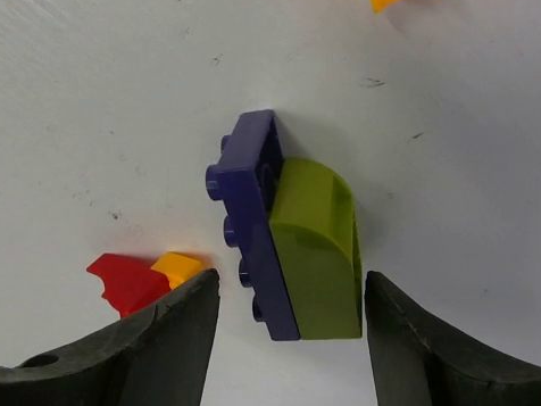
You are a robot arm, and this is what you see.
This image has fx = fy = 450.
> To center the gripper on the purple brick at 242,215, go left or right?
left
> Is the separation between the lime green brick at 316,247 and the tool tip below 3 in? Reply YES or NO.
YES
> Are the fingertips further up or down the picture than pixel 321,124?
down
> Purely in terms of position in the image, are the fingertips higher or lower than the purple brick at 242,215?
lower
